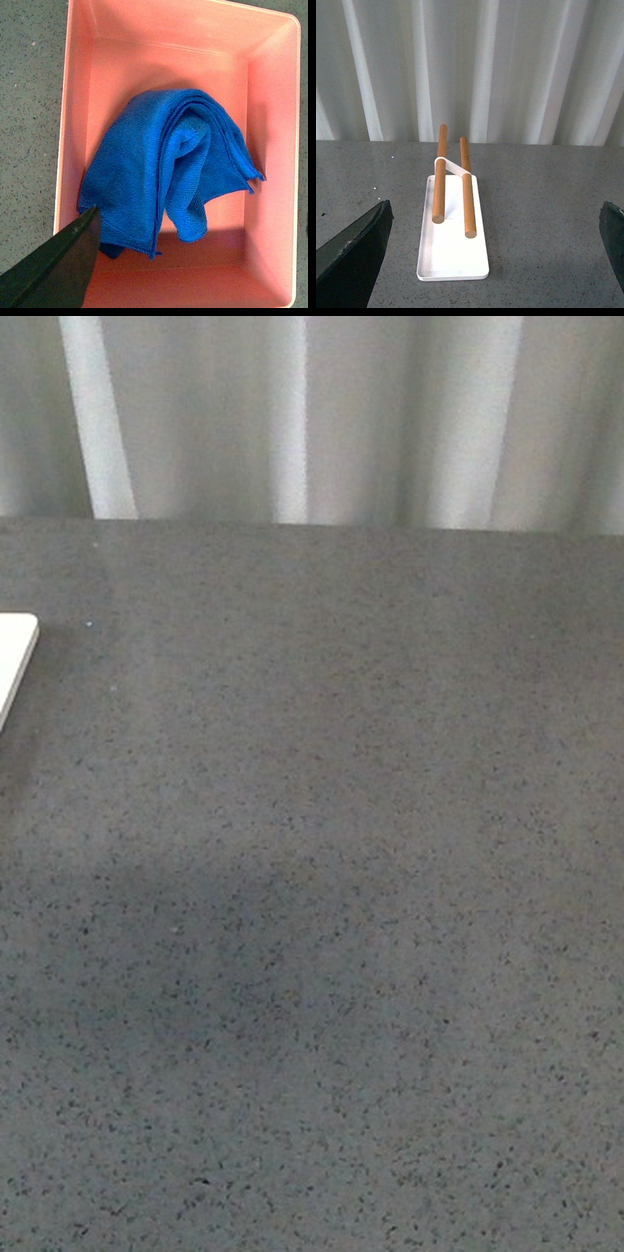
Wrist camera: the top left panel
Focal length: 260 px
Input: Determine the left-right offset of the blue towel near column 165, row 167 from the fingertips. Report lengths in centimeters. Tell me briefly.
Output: 2.2 cm left or so.
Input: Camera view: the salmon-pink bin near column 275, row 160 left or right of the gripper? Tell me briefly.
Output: I'm going with right.
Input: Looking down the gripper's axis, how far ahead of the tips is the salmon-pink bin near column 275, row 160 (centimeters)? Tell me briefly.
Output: 19.4 cm.
